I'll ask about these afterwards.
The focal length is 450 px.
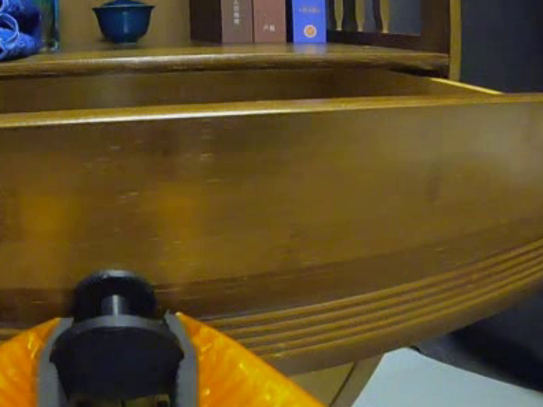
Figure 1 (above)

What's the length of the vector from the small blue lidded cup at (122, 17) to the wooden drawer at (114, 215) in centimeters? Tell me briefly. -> Estimated: 40.4 centimeters.
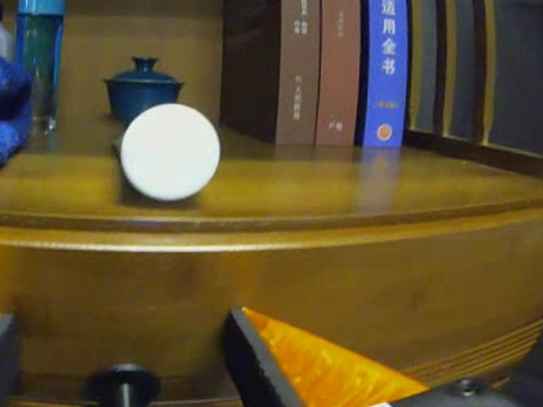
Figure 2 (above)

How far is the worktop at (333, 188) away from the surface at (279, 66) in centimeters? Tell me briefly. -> roughly 17.0 centimeters
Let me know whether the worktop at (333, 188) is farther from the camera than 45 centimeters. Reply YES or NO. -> NO.
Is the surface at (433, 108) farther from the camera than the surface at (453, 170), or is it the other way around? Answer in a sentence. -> The farther one is the surface at (433, 108).
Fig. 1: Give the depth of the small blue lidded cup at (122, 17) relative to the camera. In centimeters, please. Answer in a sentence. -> It's 43.5 centimeters away.
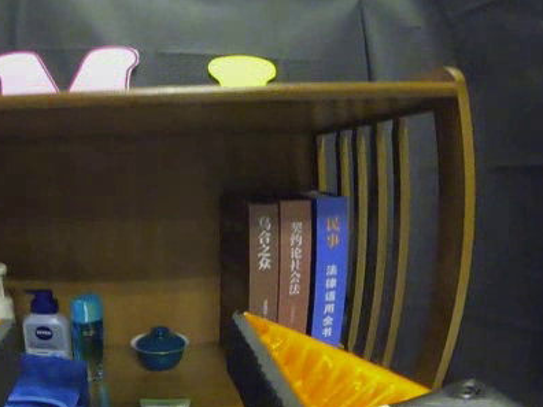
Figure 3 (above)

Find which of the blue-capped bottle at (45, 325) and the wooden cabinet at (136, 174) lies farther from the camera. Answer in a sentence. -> That would be the wooden cabinet.
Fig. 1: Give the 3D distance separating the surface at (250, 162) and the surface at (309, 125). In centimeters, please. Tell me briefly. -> About 2.3 centimeters, straight-line.
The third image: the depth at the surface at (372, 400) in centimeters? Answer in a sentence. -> I'd estimate 10.0 centimeters.
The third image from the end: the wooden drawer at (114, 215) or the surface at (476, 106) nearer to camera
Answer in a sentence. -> The wooden drawer at (114, 215) is closest.
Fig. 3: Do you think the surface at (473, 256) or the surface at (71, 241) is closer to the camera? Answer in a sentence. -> That's the surface at (71, 241).
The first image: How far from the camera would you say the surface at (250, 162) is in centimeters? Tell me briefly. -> Looks like 13.9 centimeters.
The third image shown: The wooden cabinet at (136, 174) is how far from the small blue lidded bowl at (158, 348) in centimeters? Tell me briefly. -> About 28.8 centimeters.
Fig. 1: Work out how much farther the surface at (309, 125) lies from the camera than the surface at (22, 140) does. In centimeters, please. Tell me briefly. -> Approximately 2.9 centimeters.
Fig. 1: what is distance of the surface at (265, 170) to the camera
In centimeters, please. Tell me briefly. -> Estimated at 14.2 centimeters.
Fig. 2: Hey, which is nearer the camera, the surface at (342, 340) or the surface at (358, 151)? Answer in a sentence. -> Pretty sure it's the surface at (342, 340).
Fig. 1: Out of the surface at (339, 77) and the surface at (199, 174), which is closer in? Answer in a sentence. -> That would be the surface at (199, 174).
